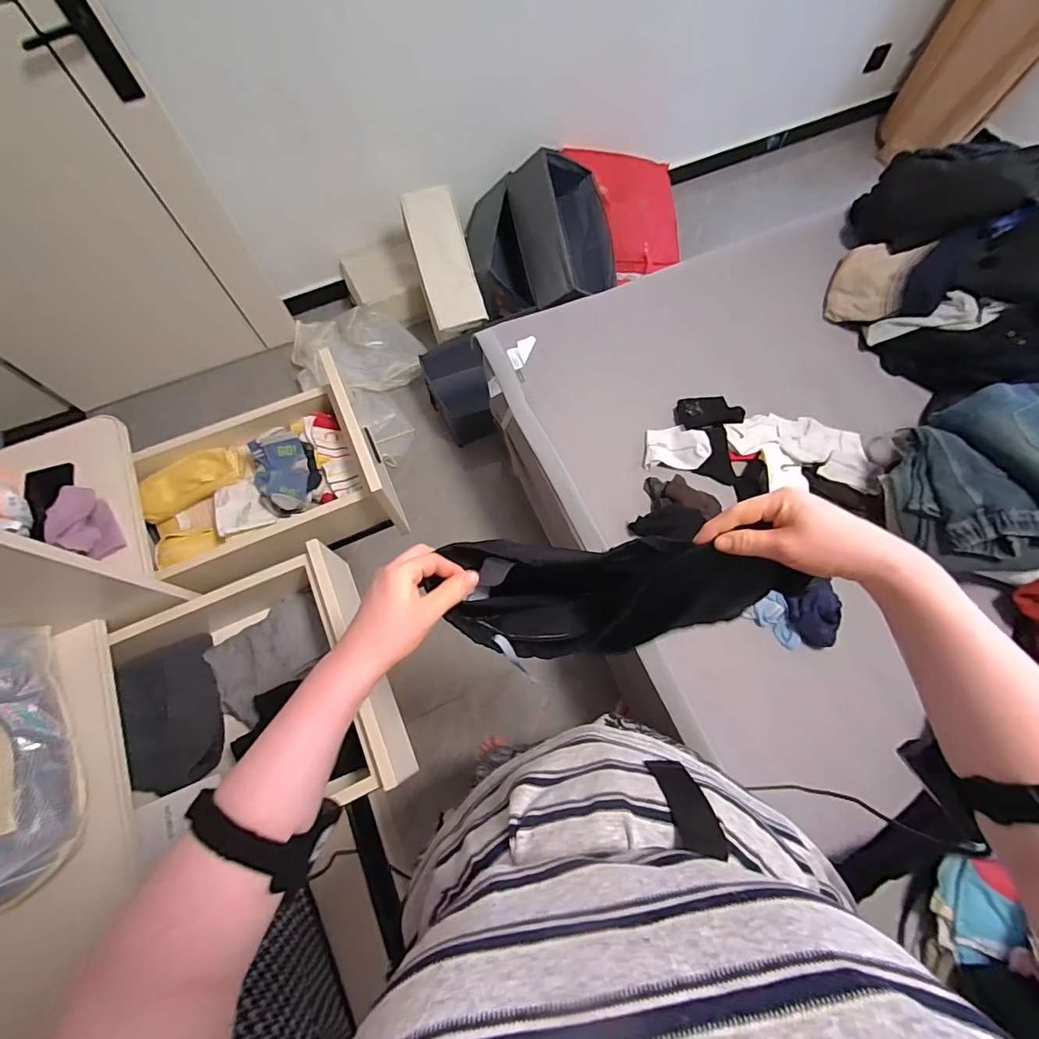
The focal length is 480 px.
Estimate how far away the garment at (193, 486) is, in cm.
87.9
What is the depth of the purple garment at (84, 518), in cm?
71.7
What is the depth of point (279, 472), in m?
0.847
